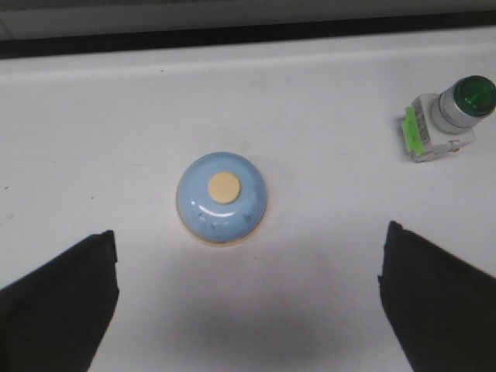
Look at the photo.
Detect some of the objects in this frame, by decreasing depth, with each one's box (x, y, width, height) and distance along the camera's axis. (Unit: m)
- blue round object: [177, 152, 90, 91]; 0.233 m
- green push button switch: [454, 75, 42, 41]; 0.219 m

